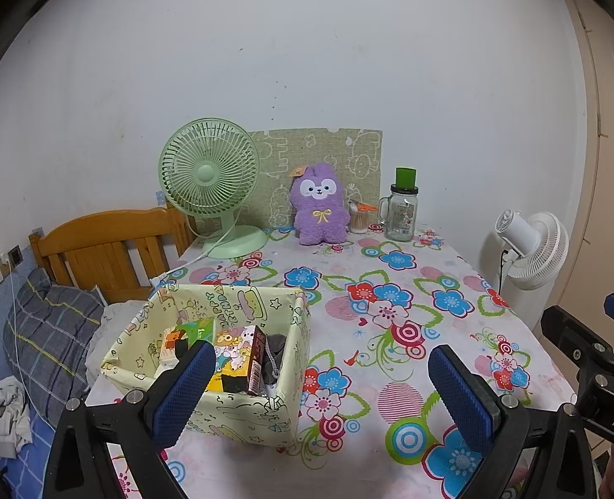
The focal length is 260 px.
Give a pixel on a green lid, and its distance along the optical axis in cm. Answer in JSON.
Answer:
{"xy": [405, 178], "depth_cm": 58.3}

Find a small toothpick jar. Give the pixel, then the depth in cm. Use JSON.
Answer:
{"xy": [358, 220], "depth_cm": 68.1}

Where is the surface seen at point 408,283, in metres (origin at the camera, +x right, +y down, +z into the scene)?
(0.195, 0.063, 0.464)

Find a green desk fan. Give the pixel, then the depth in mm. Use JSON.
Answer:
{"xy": [211, 178], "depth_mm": 474}

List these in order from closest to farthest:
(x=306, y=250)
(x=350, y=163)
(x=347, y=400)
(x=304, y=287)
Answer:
(x=347, y=400) → (x=304, y=287) → (x=306, y=250) → (x=350, y=163)

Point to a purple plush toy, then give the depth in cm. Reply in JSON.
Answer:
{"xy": [318, 205], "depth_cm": 62.2}

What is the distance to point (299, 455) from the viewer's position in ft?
0.639

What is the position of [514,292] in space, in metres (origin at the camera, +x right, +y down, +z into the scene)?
(0.990, 0.185, 0.921)

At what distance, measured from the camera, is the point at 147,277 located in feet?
2.635

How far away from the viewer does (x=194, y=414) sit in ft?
0.605

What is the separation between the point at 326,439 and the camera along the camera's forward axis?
0.693 ft

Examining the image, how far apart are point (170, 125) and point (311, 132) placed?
0.415 m

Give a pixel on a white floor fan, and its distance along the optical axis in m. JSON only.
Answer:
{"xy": [531, 249], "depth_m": 0.598}

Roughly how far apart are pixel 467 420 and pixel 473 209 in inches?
35.15

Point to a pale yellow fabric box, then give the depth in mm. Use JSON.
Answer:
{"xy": [251, 412], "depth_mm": 165}

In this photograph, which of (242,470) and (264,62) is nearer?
(242,470)

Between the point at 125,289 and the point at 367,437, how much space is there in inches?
38.18

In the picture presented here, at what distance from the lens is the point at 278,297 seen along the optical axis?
11.73 inches

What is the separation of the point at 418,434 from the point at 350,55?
81.8 centimetres

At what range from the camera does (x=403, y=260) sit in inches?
21.56

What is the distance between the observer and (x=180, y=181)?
47.3 cm

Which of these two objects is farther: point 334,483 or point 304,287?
point 304,287

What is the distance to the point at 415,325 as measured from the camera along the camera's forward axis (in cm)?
35.6
